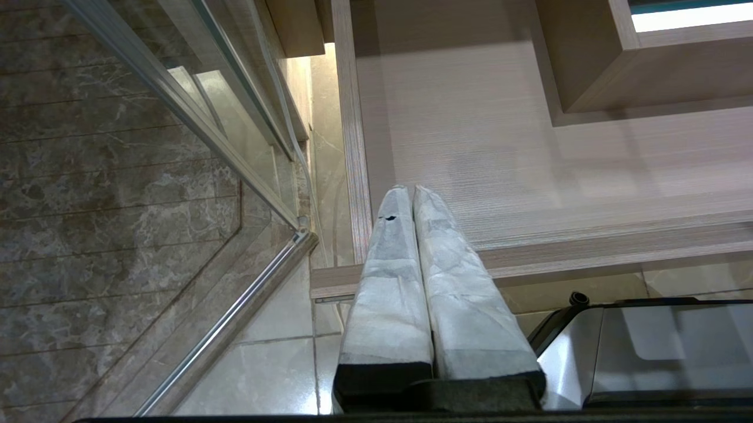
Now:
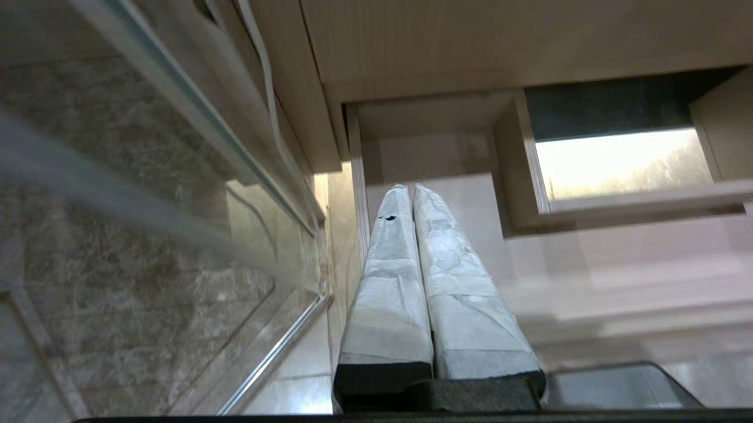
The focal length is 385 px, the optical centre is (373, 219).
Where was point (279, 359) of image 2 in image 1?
[244, 316]
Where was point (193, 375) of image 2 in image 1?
[132, 337]
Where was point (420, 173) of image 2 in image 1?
[430, 41]
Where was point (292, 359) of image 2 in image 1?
[262, 316]
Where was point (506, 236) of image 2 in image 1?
[555, 122]
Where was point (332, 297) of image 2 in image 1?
[314, 237]
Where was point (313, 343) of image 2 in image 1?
[290, 296]
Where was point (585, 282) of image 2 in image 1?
[674, 185]
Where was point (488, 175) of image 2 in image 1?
[525, 43]
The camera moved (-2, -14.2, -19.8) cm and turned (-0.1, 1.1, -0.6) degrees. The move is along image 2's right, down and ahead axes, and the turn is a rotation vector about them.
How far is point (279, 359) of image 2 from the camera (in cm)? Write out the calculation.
In image 1: (244, 316)
Lens distortion: small
Corrected for the turn = (244, 316) rotated by (0.1, -1.1, 0.6) degrees = (235, 315)
Shift in x = 235 − 279 = -44 px
Pixels from centre = 235 − 373 = -138 px
Depth = (focal length × move right − pixels from centre × move ahead) ÷ shift = (385 × (-2) − (-138) × (-19.8)) ÷ (-44) = (-770 − 2732.4) ÷ (-44) = -3502.4 ÷ (-44) = 79.6 cm
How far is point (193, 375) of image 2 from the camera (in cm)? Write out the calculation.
In image 1: (132, 337)
Lens distortion: small
Corrected for the turn = (132, 337) rotated by (0.1, -1.1, 0.6) degrees = (120, 335)
Shift in x = 120 − 193 = -73 px
Pixels from centre = 120 − 373 = -253 px
Depth = (focal length × move right − pixels from centre × move ahead) ÷ shift = (385 × (-2) − (-253) × (-19.8)) ÷ (-73) = (-770 − 5009.4) ÷ (-73) = -5779.4 ÷ (-73) = 79.2 cm
